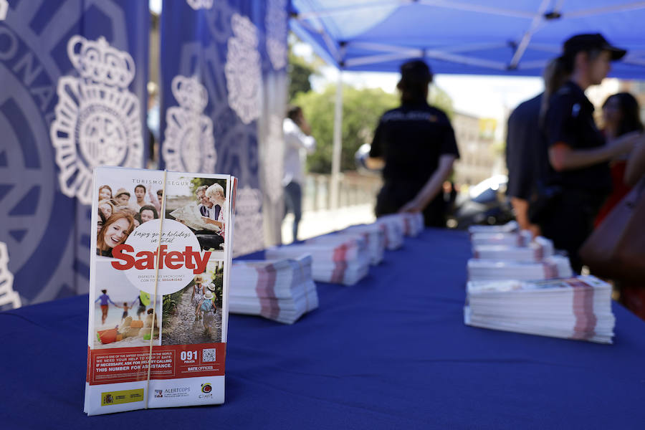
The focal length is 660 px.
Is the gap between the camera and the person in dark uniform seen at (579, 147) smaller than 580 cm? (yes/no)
Yes.
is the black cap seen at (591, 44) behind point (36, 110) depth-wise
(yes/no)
Yes.
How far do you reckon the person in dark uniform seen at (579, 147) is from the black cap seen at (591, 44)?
42.6 cm.
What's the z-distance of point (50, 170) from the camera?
228.0 cm.
